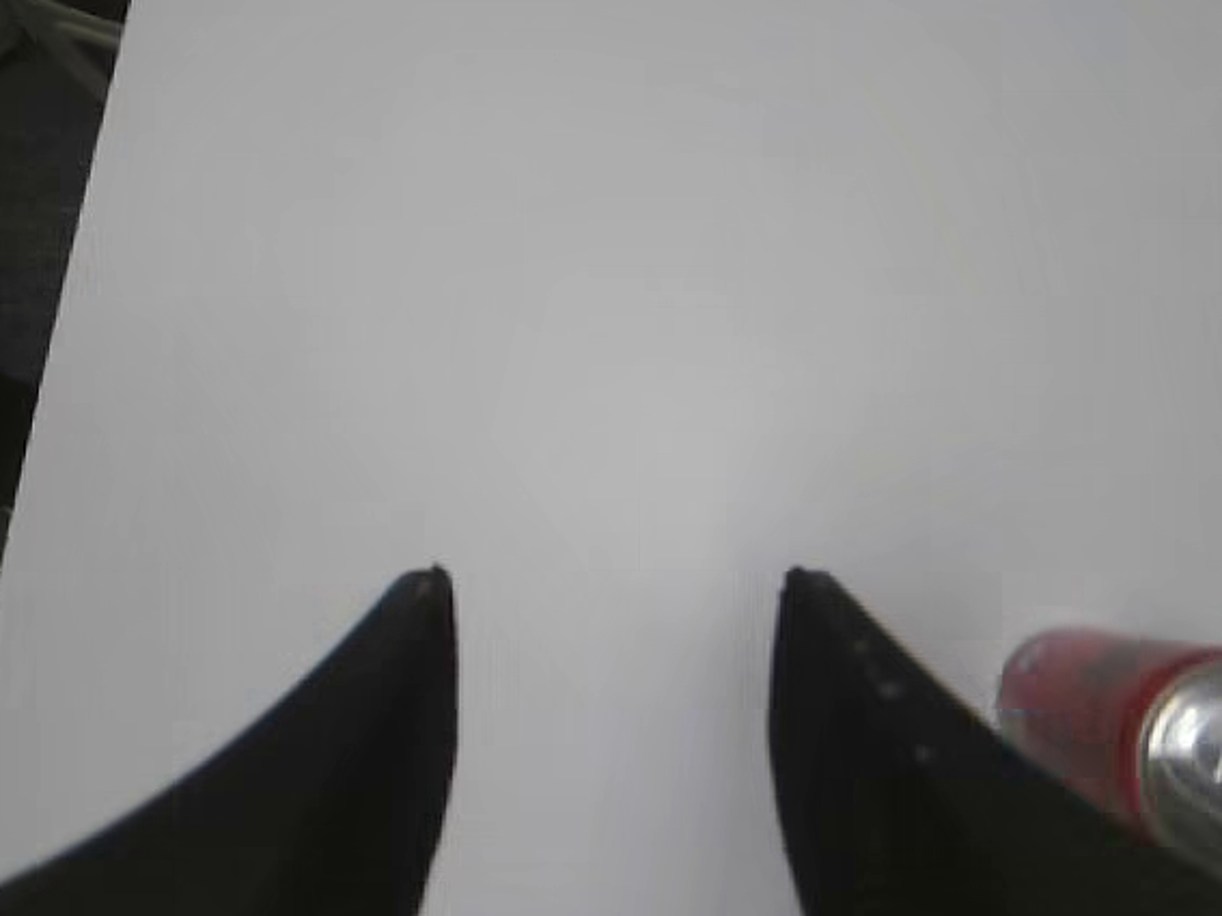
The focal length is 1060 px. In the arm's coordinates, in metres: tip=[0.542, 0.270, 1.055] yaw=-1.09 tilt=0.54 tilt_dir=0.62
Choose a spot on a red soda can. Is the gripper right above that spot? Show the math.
Red soda can: pixel (1149, 733)
Spot straight below the gripper: (663, 581)
Error right in the picture ≈ 0.112 m
Error up in the picture ≈ -0.027 m
Picture right, in the arm's axes = (cos(yaw), sin(yaw)) = (cos(-1.09), sin(-1.09)) = (0.462, -0.887)
Picture up, in the arm's axes = (-sin(yaw), cos(yaw)) = (0.887, 0.462)
Move = error right × picture right + error up × picture up = 0.112 × (0.462, -0.887) + (-0.027) × (0.887, 0.462) = (0.028, -0.112) m
New position = tip + move = (0.542, 0.270) + (0.028, -0.112) = (0.570, 0.158) m
Length of the move = √(0.028² + (-0.112)²) = 0.115 m
Lined up (within 0.02 m)? 0.115 ≥ 0.02, so no
